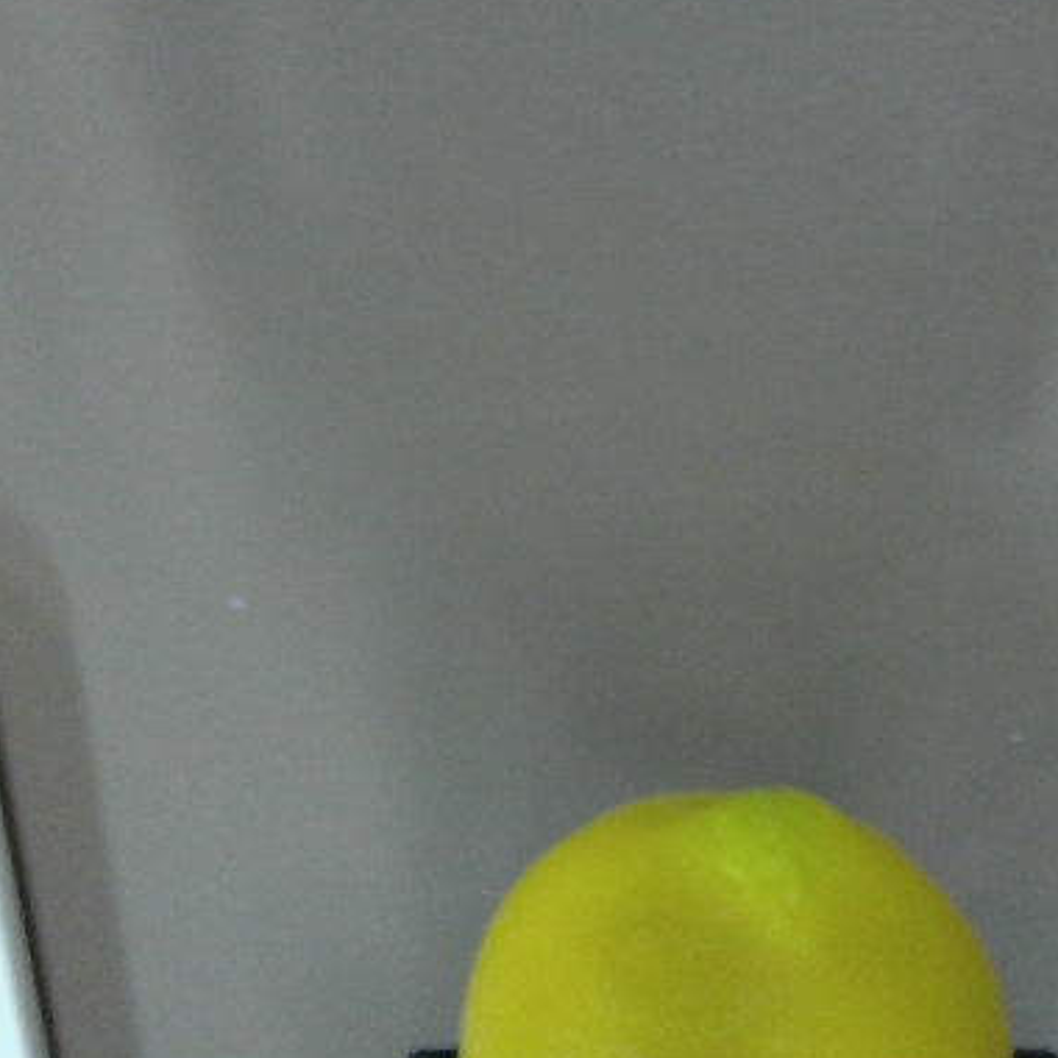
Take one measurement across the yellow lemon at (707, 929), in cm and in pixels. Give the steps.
Physical size: about 5.5 cm
Endpoints: (491, 929), (970, 929)
Apparent size = 970 - 491 = 479 px
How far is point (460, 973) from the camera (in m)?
0.251
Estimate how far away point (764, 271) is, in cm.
19.9
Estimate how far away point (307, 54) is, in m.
0.201
